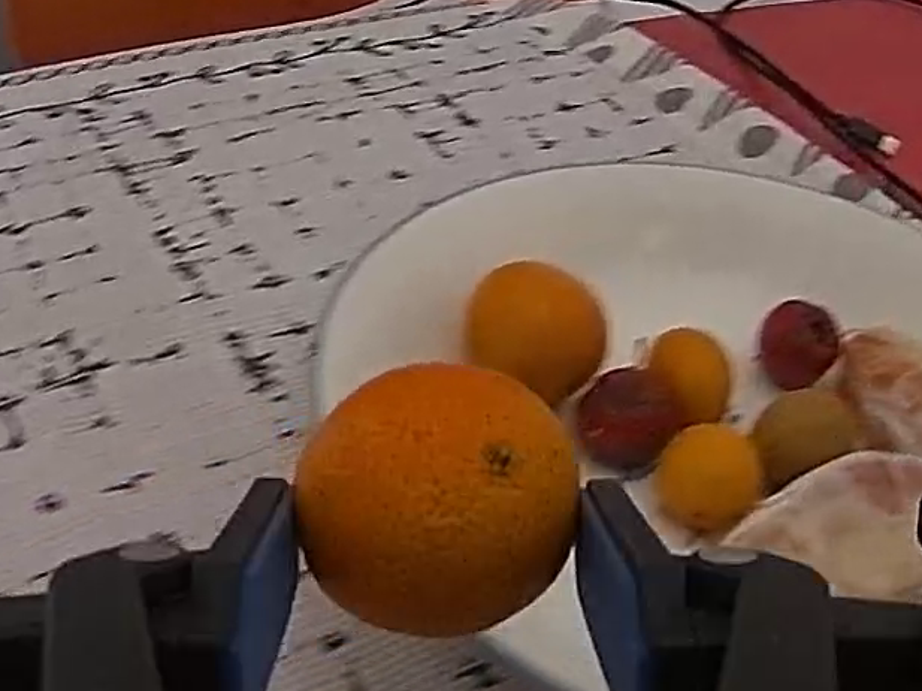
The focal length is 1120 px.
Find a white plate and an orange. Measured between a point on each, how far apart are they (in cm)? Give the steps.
White plate: pixel (674, 246), depth: about 32.8 cm
Orange: pixel (441, 474), depth: about 13.9 cm
Difference in the image plane: about 7.4 cm
Depth difference = 32.8 - 13.9 = 18.9 cm
Straight-line distance = sqrt(difference in the image plane^2 + depth difference^2) = sqrt(7.4^2 + 18.9^2) = 20.3 cm
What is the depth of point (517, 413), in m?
0.148
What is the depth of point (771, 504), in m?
0.243
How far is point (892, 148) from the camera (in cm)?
46.1
